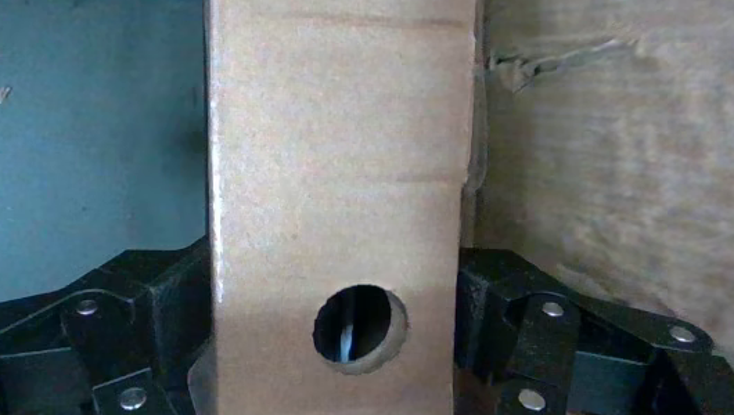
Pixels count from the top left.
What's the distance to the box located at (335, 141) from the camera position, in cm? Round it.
12 cm.
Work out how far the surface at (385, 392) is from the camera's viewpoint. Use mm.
130 mm.
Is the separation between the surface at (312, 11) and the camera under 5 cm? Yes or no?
No.
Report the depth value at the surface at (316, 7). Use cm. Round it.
12 cm.
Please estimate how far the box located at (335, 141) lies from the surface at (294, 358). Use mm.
45 mm.
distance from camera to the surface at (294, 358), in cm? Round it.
12 cm.
